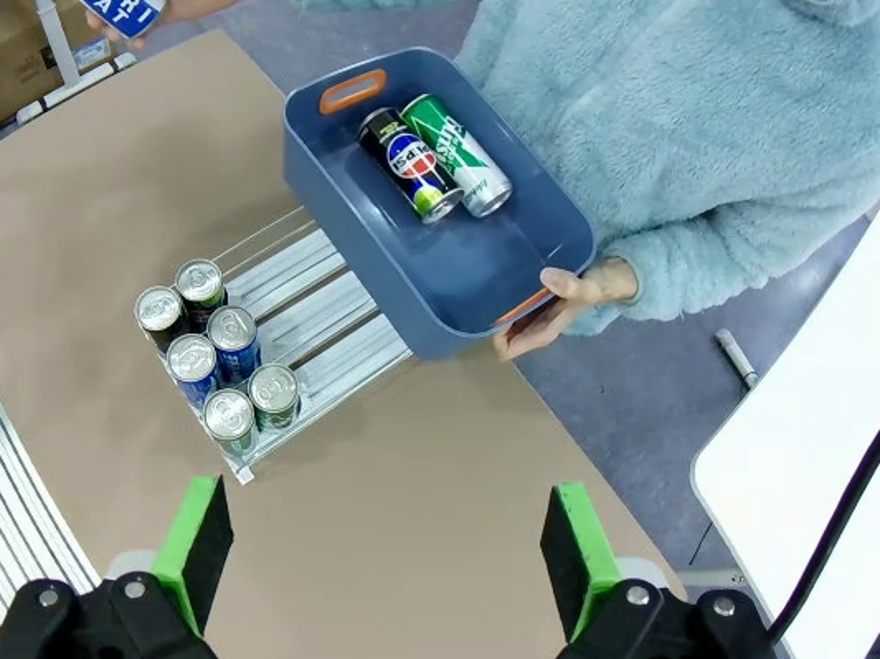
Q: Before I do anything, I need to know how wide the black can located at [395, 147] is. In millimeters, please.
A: about 47 millimeters
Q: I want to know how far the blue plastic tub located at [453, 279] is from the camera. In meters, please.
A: about 0.580 meters
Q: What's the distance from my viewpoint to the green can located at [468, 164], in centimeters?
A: about 56.5 centimeters
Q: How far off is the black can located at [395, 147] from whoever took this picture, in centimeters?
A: about 55.9 centimeters
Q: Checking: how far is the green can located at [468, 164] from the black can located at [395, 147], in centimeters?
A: about 7.3 centimeters
